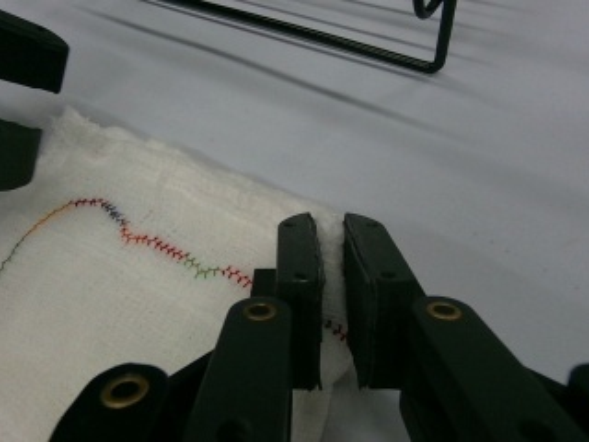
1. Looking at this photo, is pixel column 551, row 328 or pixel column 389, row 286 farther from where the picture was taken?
pixel column 551, row 328
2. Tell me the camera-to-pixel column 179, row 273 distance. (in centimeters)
10.1cm
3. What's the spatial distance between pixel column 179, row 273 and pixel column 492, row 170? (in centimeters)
10.5cm
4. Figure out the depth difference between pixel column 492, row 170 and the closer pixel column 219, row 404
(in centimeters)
8.4cm
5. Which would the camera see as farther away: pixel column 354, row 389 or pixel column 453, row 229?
pixel column 453, row 229
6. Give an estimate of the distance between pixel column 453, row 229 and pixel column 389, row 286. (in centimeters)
6.3cm
